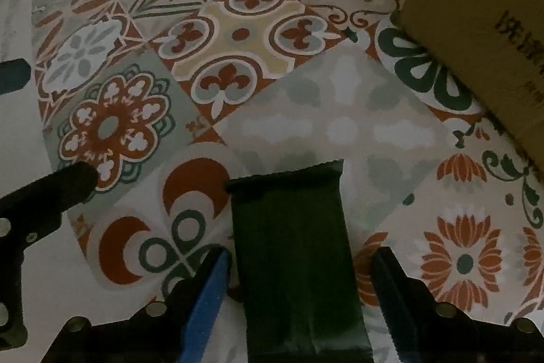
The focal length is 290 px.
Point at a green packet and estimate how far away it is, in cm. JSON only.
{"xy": [302, 307], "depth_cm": 10.7}
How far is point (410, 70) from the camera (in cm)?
16.0
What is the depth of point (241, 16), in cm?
17.3
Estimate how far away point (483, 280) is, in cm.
12.0
